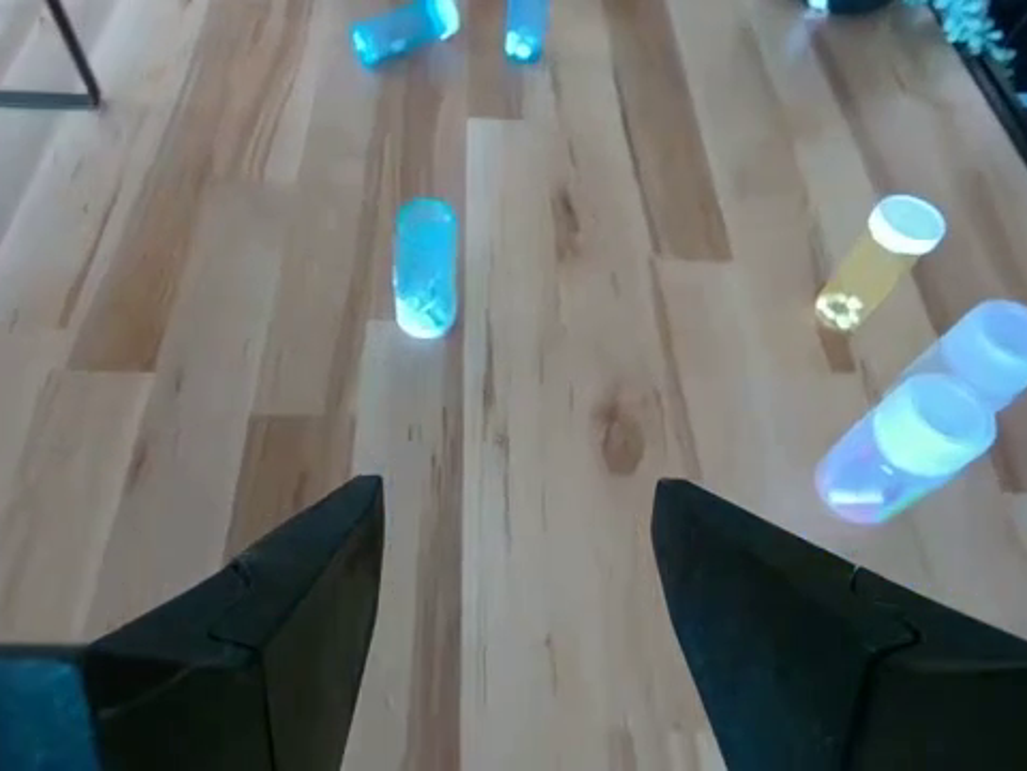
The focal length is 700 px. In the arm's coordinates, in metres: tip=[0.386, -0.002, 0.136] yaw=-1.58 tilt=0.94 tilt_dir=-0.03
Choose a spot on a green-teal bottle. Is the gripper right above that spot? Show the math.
Green-teal bottle: pixel (420, 270)
Where the gripper would land: (490, 689)
Error right in the picture ≈ -0.027 m
Error up in the picture ≈ 0.147 m
Picture right, in the arm's axes = (cos(yaw), sin(yaw)) = (cos(-1.58), sin(-1.58)) = (-0.009, -1.000)
Picture up, in the arm's axes = (-sin(yaw), cos(yaw)) = (1.000, -0.009)
Move = error right · picture right + error up · picture up = -0.027 · (-0.009, -1.000) + 0.147 · (1.000, -0.009) = (0.147, 0.026) m
New position = tip + move = (0.386, -0.002) + (0.147, 0.026) = (0.533, 0.024) m
Length of the move = √(0.147² + 0.026²) = 0.149 m
Lined up (within 0.02 m)? 0.149 ≥ 0.02, so no
